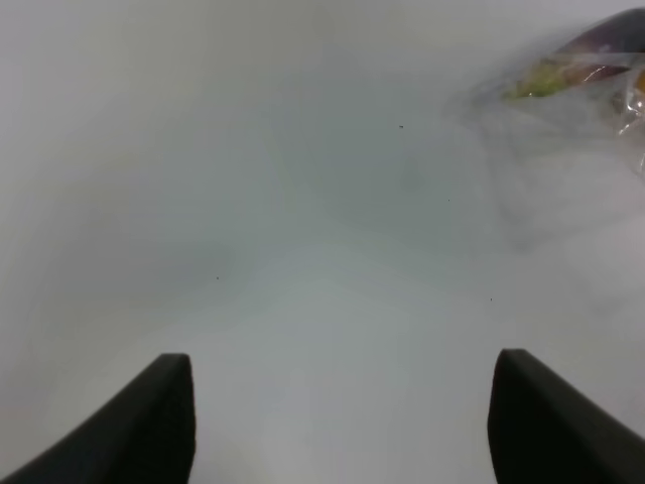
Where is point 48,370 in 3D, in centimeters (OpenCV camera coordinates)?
(-17.0, 7.6, 37.6)

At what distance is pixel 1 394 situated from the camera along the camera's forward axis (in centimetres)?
36.5

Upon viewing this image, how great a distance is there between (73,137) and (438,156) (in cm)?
28.2

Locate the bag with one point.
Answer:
(595, 61)

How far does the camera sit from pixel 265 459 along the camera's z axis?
351 millimetres

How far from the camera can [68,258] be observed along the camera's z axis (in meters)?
0.42

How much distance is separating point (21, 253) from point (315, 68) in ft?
0.91

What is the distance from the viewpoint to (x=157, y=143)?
473mm

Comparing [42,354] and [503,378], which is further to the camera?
[42,354]

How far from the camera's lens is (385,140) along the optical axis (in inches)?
19.17

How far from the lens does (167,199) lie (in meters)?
0.45

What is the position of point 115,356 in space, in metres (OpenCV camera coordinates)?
(-0.132, 0.069, 0.383)

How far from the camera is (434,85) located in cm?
52.7

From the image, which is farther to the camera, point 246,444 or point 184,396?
point 246,444

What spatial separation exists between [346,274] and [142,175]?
0.17 metres

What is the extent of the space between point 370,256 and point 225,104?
0.599 ft

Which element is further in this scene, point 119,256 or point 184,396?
point 119,256

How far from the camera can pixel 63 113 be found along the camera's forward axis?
48.3cm
